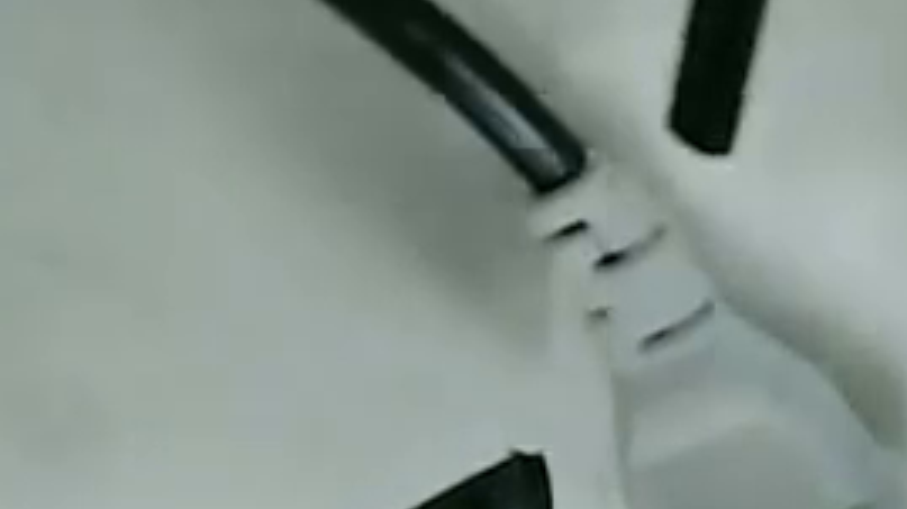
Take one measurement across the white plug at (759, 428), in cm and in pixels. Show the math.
Actual size ~ 1.9 cm
Edges: (623, 470), (845, 402)
Size in pixels = sqrt((845 - 623)**2 + (470 - 402)**2) = 232 px
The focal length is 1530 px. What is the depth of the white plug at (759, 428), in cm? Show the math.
Distance = focal length * actual size / size in pixels = 1530 * 1.9 / 232 = 12.5 cm
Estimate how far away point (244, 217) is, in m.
0.128
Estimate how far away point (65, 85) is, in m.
0.123
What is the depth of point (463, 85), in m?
0.114
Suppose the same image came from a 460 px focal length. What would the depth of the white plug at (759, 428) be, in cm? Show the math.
Distance = focal length * actual size / size in pixels = 460 * 1.9 / 232 = 3.8 cm
